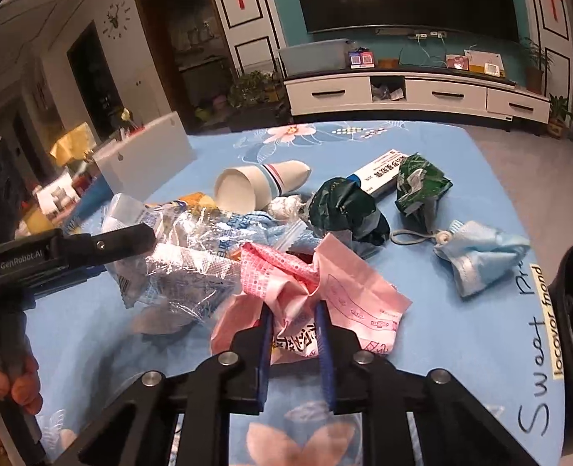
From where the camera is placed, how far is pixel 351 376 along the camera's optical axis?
6.8 centimetres

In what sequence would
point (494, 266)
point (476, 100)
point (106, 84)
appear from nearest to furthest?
point (494, 266) < point (476, 100) < point (106, 84)

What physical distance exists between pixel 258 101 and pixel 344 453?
2.137 m

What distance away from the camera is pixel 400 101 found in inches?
57.67

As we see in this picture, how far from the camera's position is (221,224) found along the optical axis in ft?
0.568

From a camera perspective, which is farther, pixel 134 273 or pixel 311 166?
pixel 311 166

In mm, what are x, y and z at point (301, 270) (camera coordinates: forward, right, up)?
(124, 7, -18)

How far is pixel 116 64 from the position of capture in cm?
205.4

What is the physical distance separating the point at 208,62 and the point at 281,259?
3.823m

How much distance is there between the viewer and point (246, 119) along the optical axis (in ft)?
5.586

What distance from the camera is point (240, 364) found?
7.3 centimetres

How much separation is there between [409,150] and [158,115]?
2999 millimetres

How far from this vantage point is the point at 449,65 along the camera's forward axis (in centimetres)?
131.0

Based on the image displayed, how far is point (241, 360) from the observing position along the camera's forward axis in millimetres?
75

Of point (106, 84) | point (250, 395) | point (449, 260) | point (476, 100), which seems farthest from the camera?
point (106, 84)

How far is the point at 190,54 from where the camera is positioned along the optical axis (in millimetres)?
3150

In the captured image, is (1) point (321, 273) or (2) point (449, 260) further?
(2) point (449, 260)

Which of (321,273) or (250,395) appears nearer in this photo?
(250,395)

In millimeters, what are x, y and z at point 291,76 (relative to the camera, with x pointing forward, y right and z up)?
(1634, 24, 1153)

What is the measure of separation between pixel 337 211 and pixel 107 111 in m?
4.354

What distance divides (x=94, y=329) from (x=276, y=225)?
0.820ft

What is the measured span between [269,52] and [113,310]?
218.1 centimetres

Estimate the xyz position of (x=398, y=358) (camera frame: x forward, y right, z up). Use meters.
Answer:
(0.141, 0.073, -0.081)
